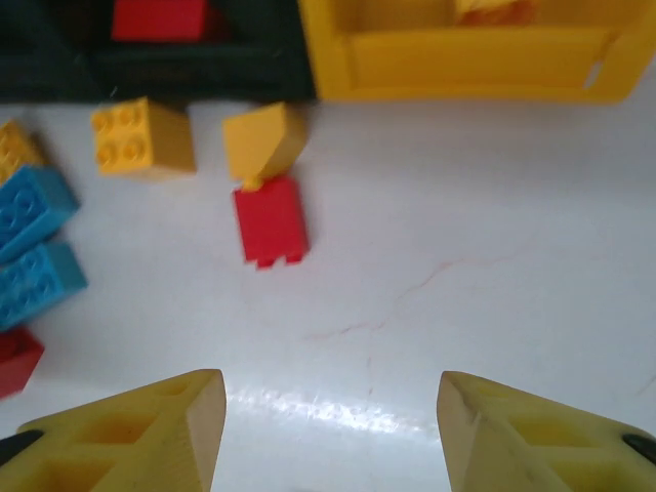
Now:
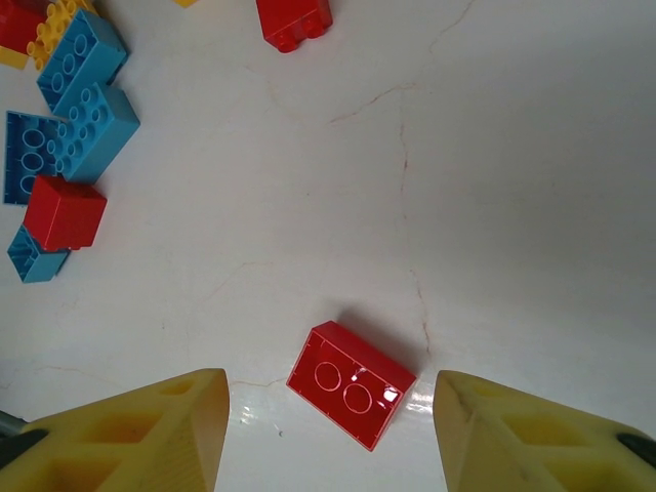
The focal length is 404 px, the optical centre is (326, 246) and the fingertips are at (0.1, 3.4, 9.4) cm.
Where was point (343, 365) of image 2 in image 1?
out of view
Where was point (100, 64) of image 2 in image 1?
[47, 225]
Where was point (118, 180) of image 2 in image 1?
[59, 331]
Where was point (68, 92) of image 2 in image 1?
[6, 249]
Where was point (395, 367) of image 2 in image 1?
out of view
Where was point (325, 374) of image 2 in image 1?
out of view
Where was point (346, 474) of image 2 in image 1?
out of view
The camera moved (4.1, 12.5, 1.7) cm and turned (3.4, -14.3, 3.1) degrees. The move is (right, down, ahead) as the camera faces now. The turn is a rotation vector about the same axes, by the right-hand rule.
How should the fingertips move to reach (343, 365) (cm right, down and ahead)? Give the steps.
Same point in image 1: out of view, so can't triangulate
Depth by eye ~ 17.4 cm
Right of the camera = (x - centre x) * depth / focal length = (343 - 326) * 17.4 / 404 = 0.7 cm
Down from the camera = (y - centre y) * depth / focal length = (365 - 246) * 17.4 / 404 = 5.1 cm
Offset = (right, down, depth) - fingertips = (0.7, 5.1, 17.4) - (0.1, 3.4, 9.4) = (0.6, 1.7, 8.0) cm
Between the fingers? no
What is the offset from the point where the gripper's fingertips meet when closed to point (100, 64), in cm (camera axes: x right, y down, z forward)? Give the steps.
Same point in image 1: (47, 225)
Lens distortion: small
Without the rotation = (47, 225) rotated by (-3.4, 14.3, -3.1) degrees = (176, 261)
Disparity in y = 261 - 64 = 197 px
Pixels from centre = 261 - 246 = 15 px
Depth = (focal length * move down - pixels from centre * move ahead) / disparity = (404 * 12.5 - 15 * 1.7) / 197 = (5050 - 25.5) / 197 = 5024.5 / 197 = 25.5 cm
Right of the camera ~ -14.4 cm
Down from the camera ~ -11.6 cm
Offset = (right, down, depth) - fingertips = (-14.4, -11.6, 25.5) - (0.1, 3.4, 9.4) = (-14.5, -15.0, 16.1) cm
Between the fingers? no
